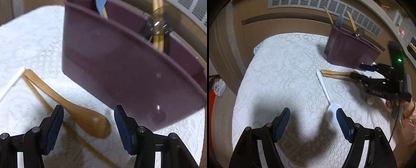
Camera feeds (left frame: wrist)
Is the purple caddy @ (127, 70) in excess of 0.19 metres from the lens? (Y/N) N
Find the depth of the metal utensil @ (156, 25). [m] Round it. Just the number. 0.12
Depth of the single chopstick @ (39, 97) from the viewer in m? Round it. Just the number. 0.15
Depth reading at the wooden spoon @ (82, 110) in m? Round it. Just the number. 0.15
